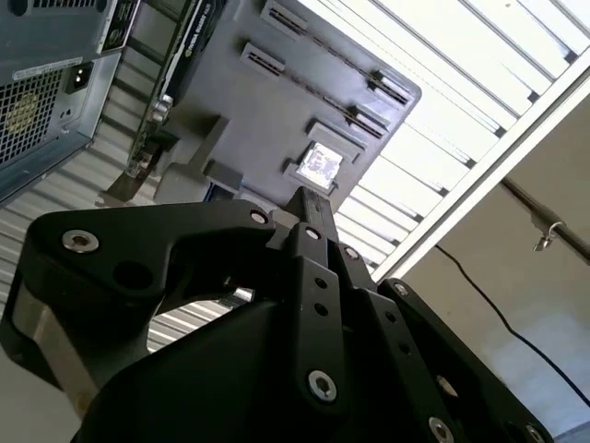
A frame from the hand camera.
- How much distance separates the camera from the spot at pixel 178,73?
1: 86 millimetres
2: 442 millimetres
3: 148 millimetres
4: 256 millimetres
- 4
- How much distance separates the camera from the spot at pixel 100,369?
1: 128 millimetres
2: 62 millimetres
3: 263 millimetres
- 2
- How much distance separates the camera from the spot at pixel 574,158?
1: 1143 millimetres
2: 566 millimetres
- 1
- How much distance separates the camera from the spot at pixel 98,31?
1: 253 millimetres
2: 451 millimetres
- 1
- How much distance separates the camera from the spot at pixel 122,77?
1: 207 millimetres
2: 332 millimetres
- 2
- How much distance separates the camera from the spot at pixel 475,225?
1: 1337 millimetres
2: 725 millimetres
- 1
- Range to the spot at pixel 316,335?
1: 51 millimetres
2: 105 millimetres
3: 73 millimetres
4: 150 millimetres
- 3
